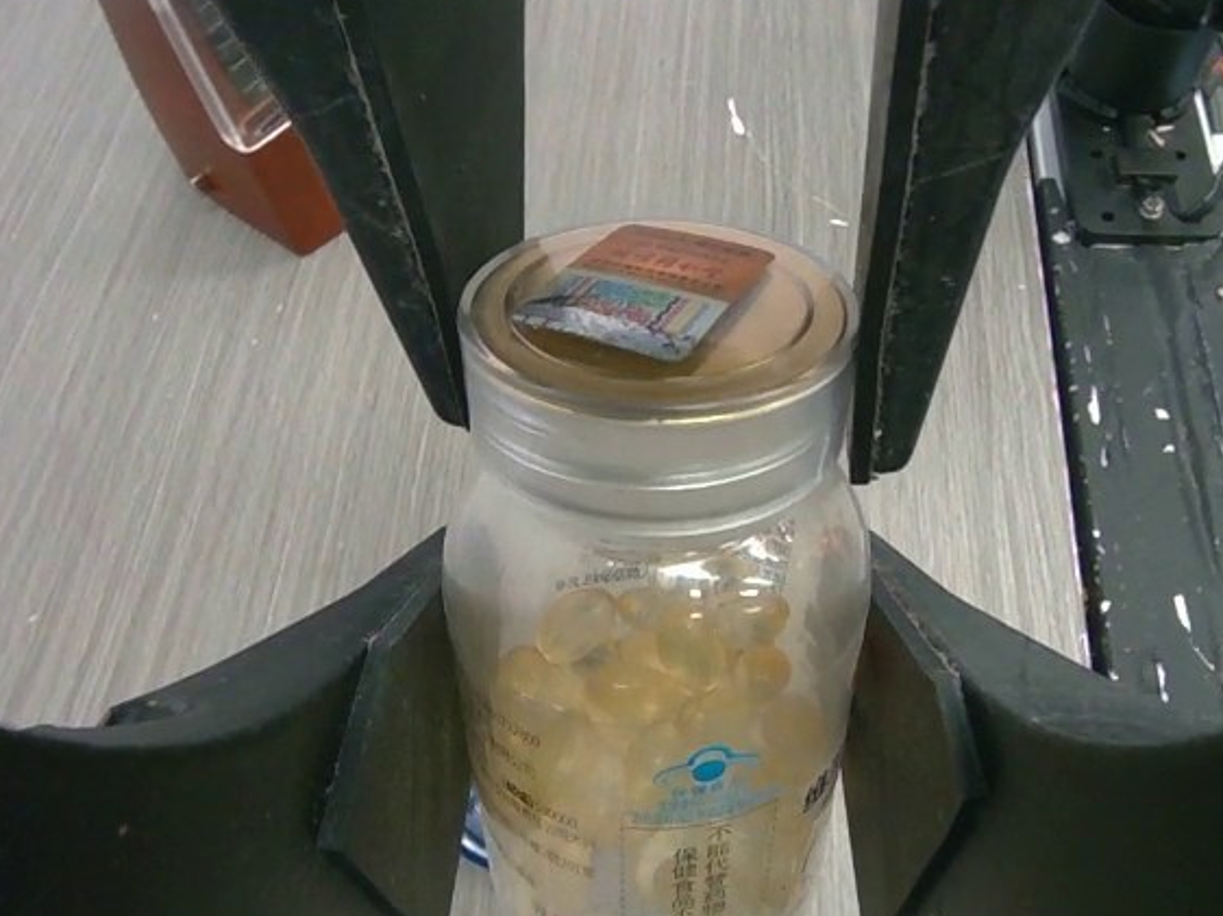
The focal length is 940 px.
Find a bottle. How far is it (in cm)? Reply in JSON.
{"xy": [653, 584], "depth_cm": 8.9}
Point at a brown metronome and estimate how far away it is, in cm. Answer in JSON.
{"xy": [218, 114], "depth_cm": 42.1}
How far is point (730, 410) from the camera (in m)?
0.080
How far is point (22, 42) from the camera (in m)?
0.576
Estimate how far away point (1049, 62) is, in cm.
7.0
